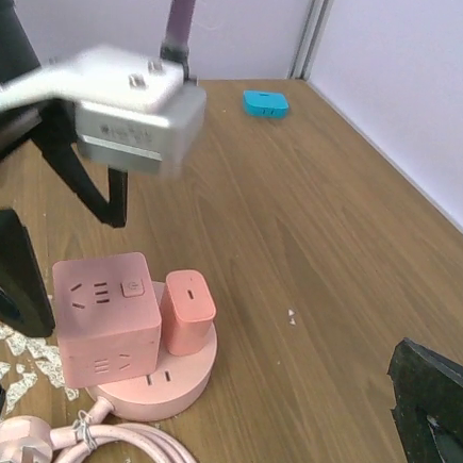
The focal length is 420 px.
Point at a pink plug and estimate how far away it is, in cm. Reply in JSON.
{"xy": [187, 307], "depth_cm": 27.1}
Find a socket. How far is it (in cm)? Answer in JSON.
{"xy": [156, 396], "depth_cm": 26.9}
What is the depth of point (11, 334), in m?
0.317
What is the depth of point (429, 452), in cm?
8.1
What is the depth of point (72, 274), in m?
0.258
